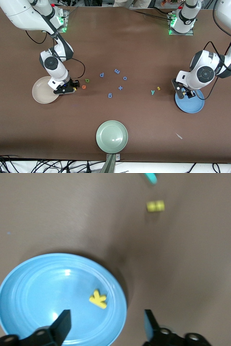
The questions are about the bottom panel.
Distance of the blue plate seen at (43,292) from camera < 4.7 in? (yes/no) No
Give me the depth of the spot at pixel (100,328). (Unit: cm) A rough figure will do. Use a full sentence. Relative to the camera, the spot at pixel (100,328) sits at a depth of 25 cm.
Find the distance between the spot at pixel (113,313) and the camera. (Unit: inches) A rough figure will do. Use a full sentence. The spot at pixel (113,313) lies at roughly 9 in from the camera.
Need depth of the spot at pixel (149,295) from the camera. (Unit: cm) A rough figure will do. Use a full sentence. Looking through the camera, the spot at pixel (149,295) is about 25 cm away.
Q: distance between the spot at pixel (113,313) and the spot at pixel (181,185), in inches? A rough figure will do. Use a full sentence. The actual distance between the spot at pixel (113,313) and the spot at pixel (181,185) is close to 9 in.
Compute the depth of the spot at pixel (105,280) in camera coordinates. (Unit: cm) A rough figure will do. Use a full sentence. From the viewpoint of this photo, the spot at pixel (105,280) is 22 cm away.
